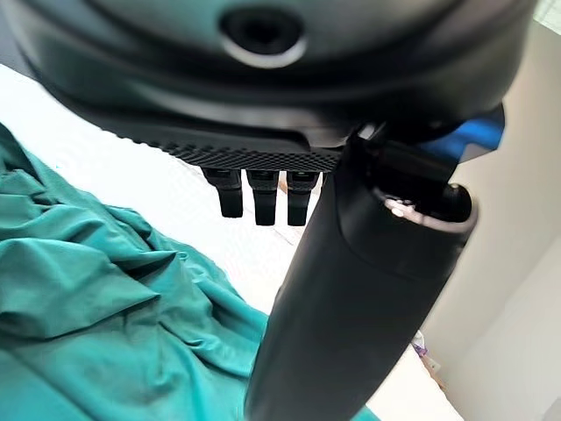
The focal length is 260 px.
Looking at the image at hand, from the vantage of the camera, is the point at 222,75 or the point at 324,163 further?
the point at 324,163

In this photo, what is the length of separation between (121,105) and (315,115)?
0.128 ft

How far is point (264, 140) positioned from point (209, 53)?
0.069ft

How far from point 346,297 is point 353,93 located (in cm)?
4.8

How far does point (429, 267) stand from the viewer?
6.1cm

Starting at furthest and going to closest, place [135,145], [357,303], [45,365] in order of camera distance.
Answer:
[135,145]
[45,365]
[357,303]

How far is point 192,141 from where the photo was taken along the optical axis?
2.58 inches

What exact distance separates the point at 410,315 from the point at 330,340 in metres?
0.023

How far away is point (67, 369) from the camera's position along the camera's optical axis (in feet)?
0.490

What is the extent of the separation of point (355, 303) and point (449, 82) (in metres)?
0.053

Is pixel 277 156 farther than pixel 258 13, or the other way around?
pixel 277 156

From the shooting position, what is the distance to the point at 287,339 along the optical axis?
0.268 feet

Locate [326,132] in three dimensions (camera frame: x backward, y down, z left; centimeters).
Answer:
(-6.4, -2.1, -0.8)

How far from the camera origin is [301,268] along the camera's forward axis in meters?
0.075

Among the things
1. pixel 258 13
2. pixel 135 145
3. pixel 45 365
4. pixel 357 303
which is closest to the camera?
pixel 258 13

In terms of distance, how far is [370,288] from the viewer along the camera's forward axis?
66 mm

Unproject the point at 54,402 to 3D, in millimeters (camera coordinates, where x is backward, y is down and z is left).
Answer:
(-138, 96, 127)

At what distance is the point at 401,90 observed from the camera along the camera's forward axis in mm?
53

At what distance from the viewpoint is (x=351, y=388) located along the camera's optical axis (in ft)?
0.268

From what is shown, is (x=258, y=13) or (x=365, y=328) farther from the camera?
(x=365, y=328)

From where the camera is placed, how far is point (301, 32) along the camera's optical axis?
4.7cm

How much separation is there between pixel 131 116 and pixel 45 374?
0.566 ft

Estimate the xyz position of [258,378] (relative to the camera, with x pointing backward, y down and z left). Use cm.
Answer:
(-9.7, 5.7, 1.3)
